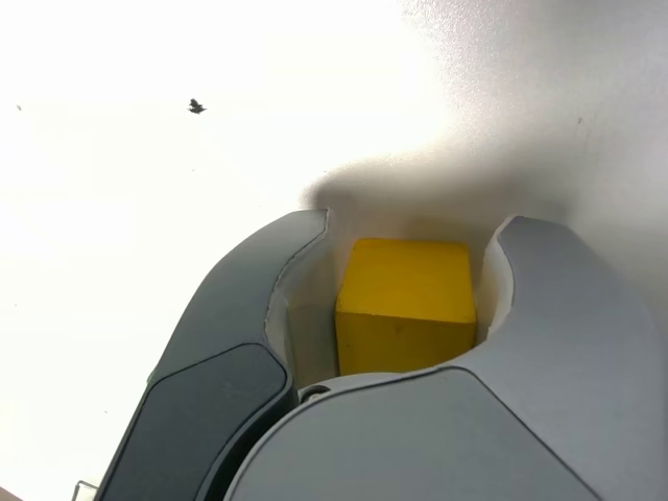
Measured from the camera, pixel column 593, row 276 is 78 mm away.
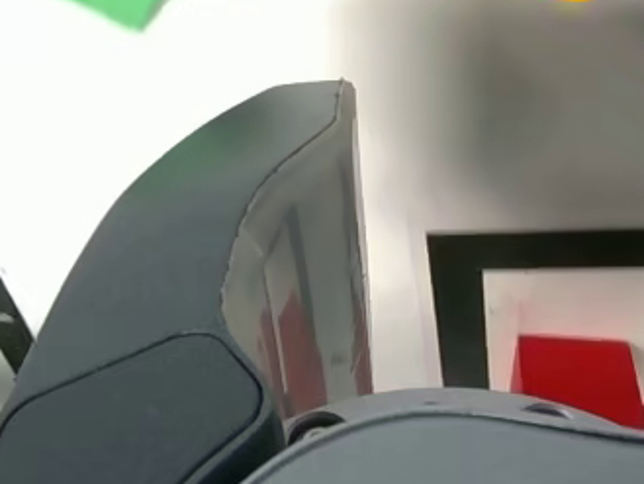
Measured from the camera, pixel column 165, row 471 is 66 mm away.
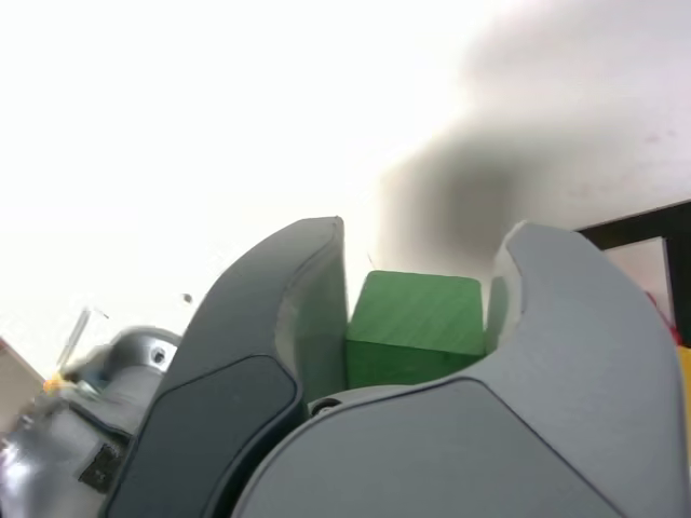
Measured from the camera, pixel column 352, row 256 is 275 mm away.
